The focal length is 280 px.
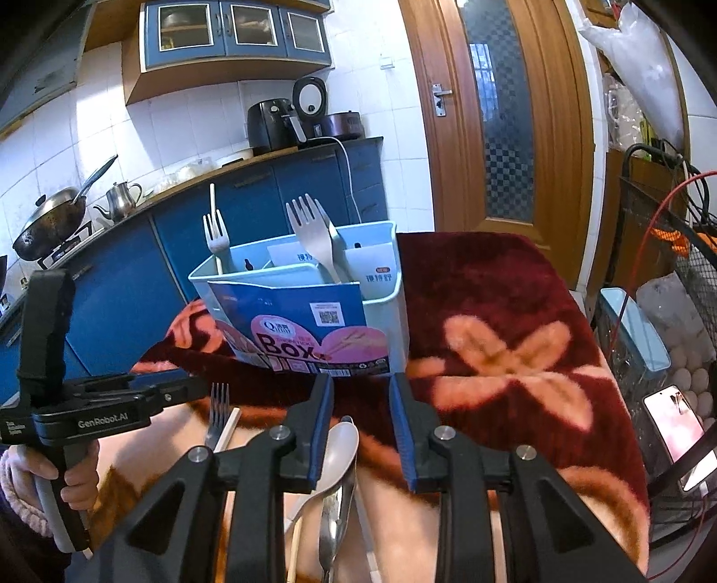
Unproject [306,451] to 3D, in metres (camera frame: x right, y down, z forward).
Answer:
(-0.016, 0.042, 0.073)

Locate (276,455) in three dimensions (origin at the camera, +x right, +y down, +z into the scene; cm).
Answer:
(-2.4, 4.1, 6.9)

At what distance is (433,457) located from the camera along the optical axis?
7.2 centimetres

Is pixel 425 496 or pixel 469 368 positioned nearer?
pixel 425 496

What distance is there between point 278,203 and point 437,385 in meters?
0.905

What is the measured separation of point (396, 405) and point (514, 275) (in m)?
0.301

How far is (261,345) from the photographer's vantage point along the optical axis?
0.761 feet

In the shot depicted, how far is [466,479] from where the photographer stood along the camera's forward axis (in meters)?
0.057

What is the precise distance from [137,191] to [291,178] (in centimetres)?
65.6

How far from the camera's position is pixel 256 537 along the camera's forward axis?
0.040 meters

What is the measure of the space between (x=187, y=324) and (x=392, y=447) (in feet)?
1.172

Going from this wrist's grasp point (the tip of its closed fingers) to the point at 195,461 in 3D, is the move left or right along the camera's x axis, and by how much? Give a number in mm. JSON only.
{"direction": "left", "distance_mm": 48}

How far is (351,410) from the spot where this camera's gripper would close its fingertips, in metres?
0.089

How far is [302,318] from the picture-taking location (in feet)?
0.620

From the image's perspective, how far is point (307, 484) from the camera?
65 millimetres

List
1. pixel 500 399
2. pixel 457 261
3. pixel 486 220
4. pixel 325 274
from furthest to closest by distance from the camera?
pixel 486 220, pixel 457 261, pixel 325 274, pixel 500 399

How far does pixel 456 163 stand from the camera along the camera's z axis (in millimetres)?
1178

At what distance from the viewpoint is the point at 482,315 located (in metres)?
0.271

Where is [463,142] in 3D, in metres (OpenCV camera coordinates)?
(0.508, -0.827, 1.093)

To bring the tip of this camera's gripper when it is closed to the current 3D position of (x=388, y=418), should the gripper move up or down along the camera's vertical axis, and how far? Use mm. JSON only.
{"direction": "down", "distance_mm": 44}

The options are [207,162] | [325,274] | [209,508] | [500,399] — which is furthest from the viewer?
[207,162]

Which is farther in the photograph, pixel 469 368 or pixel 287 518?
pixel 469 368

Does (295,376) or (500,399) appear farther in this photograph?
(295,376)

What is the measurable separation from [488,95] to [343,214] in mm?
942

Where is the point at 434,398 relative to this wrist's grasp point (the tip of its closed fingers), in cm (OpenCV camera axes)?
(5.7, 3.1, 7.2)

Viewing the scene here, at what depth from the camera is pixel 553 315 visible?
247 mm

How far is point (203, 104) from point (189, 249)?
90.5cm
